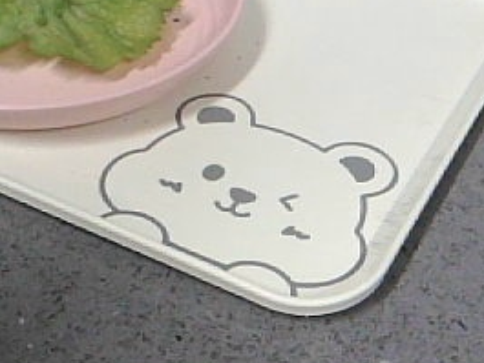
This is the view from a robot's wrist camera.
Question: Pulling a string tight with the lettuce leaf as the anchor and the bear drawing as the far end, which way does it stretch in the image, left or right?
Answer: Right.

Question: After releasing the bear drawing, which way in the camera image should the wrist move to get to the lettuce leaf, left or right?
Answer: Left.

